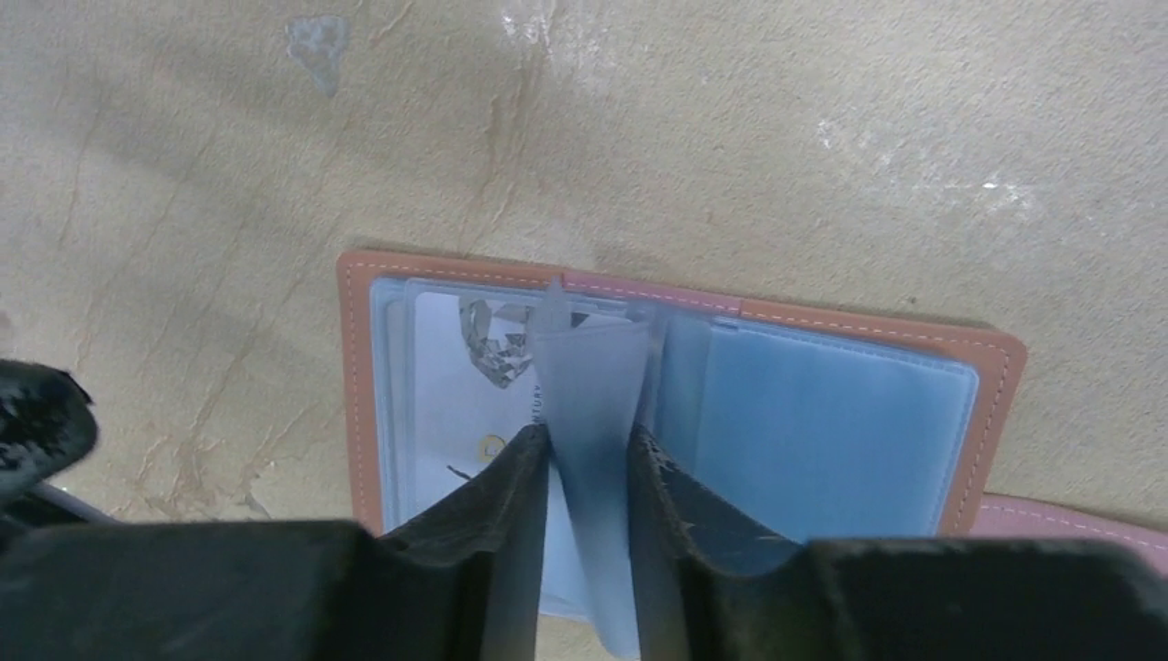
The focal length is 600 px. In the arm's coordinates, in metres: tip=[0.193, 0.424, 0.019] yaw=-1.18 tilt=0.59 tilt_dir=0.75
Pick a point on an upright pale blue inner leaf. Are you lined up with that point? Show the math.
Upright pale blue inner leaf: pixel (592, 372)
Spot straight below the gripper: (587, 444)
Gap right in the image ≈ 0.004 m
Gap up in the image ≈ 0.022 m
Image right, in the arm's axes = (cos(yaw), sin(yaw)) = (cos(-1.18), sin(-1.18)) = (0.381, -0.925)
Image up, in the arm's axes = (-sin(yaw), cos(yaw)) = (0.925, 0.381)
Move = gap right × image right + gap up × image up = 0.004 × (0.381, -0.925) + 0.022 × (0.925, 0.381) = (0.022, 0.005) m
Goal = tip + move = (0.193, 0.424) + (0.022, 0.005) = (0.215, 0.429) m
Distance to move = √(0.022² + 0.005²) = 0.023 m
Lined up (within 0.02 m)? 0.023 ≥ 0.02, so no
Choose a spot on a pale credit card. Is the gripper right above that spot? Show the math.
Pale credit card: pixel (455, 400)
Spot straight below the gripper: (587, 444)
Gap right in the image ≈ -0.036 m
Gap up in the image ≈ 0.008 m
Image right, in the arm's axes = (cos(yaw), sin(yaw)) = (cos(-1.18), sin(-1.18)) = (0.381, -0.925)
Image up, in the arm's axes = (-sin(yaw), cos(yaw)) = (0.925, 0.381)
Move = gap right × image right + gap up × image up = -0.036 × (0.381, -0.925) + 0.008 × (0.925, 0.381) = (-0.006, 0.036) m
Goal = tip + move = (0.193, 0.424) + (-0.006, 0.036) = (0.187, 0.460) m
Distance to move = √((-0.006)² + 0.036²) = 0.036 m
Lined up (within 0.02 m)? 0.036 ≥ 0.02, so no
